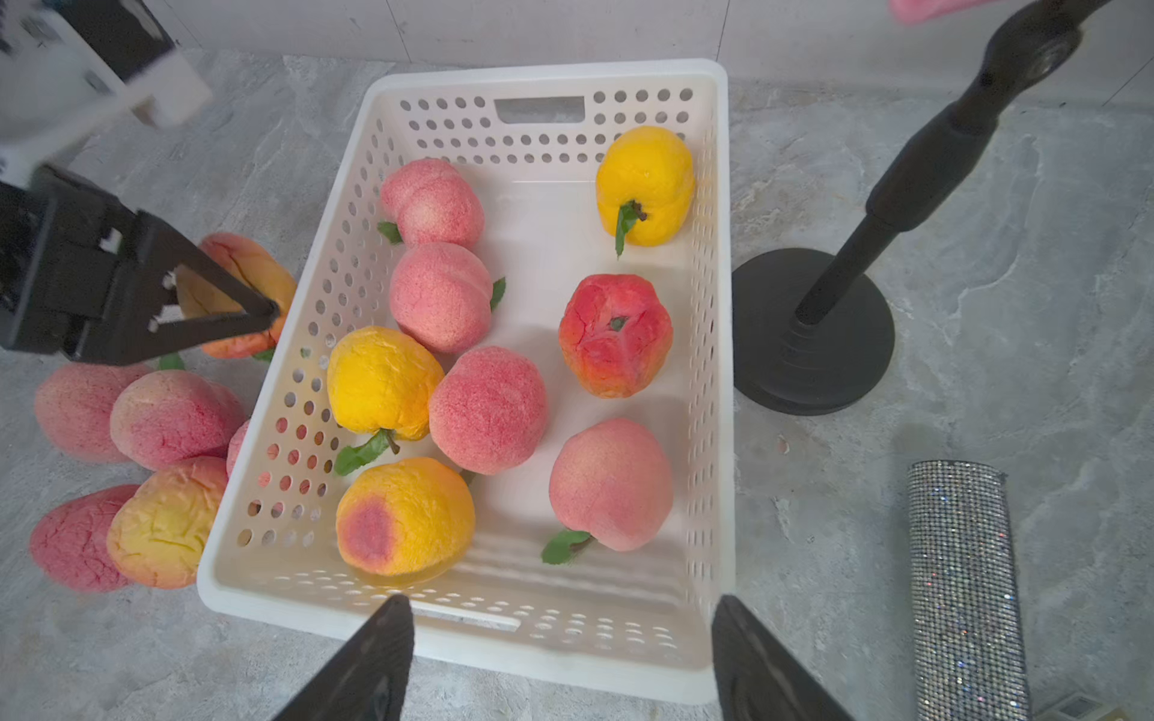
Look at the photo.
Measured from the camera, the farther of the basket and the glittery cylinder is the basket.
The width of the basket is 25.4 cm.
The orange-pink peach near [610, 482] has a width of 6.5 cm.
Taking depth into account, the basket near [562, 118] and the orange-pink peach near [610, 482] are 26.3 cm apart.
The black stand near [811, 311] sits 25.2 cm from the camera.
